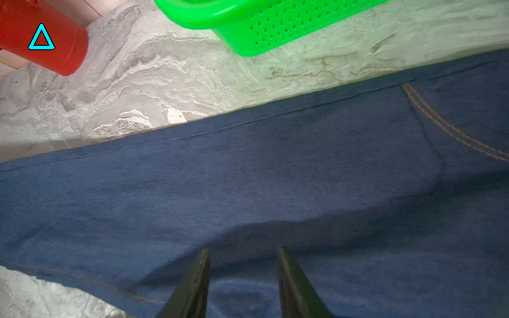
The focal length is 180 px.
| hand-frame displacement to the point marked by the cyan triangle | 0.291 m to the left, 0.118 m up and 0.250 m forward |
